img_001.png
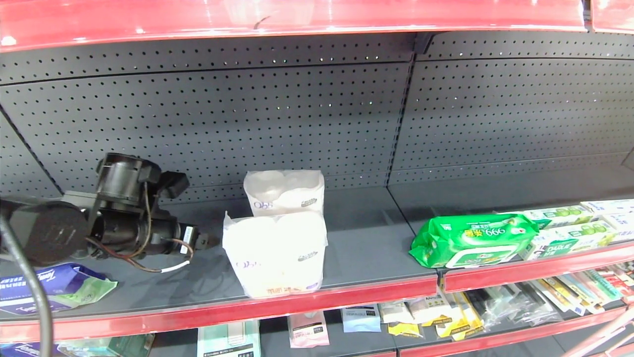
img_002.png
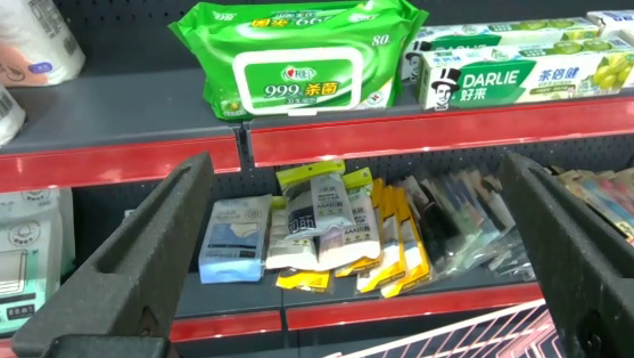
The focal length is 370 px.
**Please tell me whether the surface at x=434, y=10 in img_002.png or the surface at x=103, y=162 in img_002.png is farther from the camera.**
the surface at x=434, y=10 in img_002.png

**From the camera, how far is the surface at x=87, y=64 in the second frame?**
about 0.501 m

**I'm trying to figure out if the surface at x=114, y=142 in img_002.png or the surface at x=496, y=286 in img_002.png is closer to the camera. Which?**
the surface at x=114, y=142 in img_002.png

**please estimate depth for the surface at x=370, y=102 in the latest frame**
about 0.388 m

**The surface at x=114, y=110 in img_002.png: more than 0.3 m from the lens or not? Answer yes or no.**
yes

